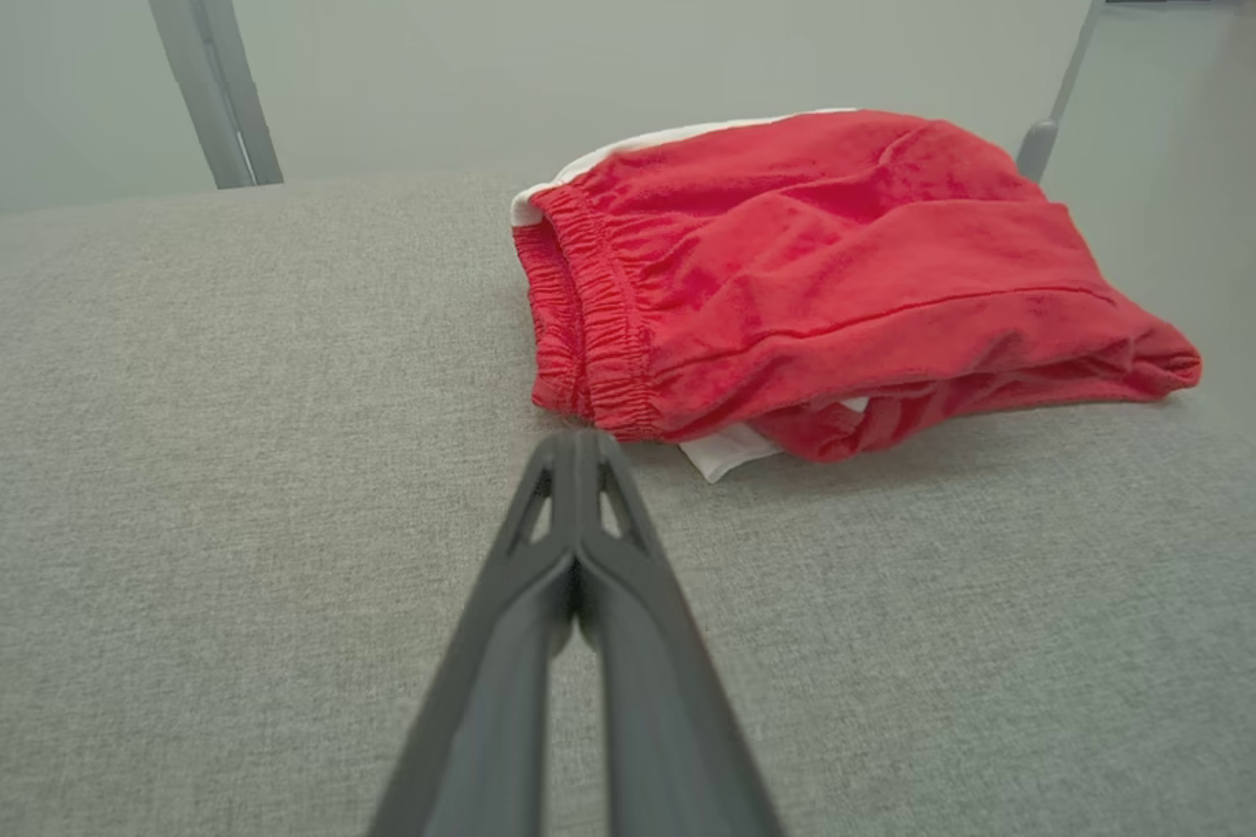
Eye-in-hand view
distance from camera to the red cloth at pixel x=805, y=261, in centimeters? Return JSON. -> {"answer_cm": 20}
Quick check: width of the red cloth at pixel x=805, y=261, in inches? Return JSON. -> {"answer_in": 7}
